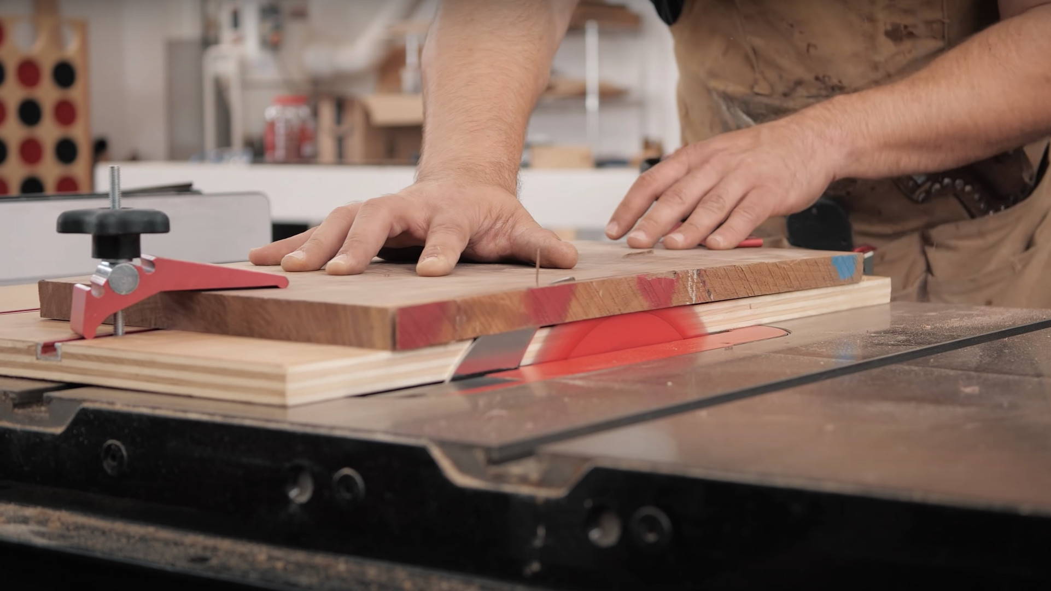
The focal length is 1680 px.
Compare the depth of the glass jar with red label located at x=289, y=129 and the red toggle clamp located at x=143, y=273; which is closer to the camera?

red toggle clamp

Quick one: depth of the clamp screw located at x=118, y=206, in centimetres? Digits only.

96

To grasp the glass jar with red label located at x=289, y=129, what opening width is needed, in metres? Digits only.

0.11

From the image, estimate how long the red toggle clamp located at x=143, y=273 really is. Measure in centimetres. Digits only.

13

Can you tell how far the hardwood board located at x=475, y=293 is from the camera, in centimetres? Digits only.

95

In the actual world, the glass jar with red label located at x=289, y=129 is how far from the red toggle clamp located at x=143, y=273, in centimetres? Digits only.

313

